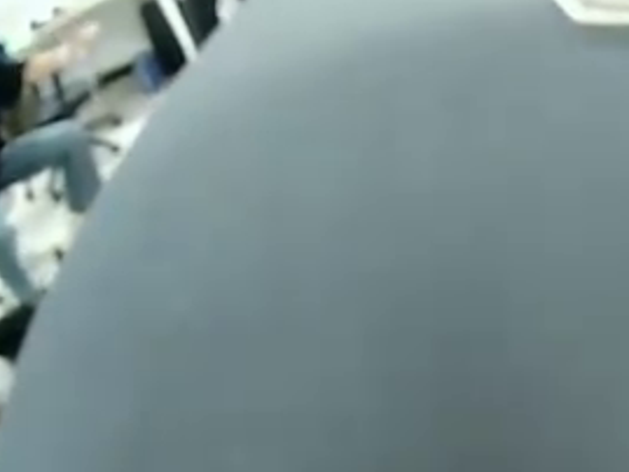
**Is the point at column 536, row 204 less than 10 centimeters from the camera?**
No.

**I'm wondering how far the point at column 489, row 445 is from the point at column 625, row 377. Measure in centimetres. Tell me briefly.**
Approximately 8.1 centimeters.

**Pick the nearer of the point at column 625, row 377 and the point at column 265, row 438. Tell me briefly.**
The point at column 625, row 377 is closest.

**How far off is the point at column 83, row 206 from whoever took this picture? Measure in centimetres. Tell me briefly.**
Roughly 186.8 centimeters from the viewpoint.

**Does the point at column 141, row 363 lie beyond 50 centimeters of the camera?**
No.

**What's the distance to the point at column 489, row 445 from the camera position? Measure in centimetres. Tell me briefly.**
21.0 centimeters or so.

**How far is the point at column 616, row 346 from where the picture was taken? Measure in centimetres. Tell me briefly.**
Around 22.3 centimeters.

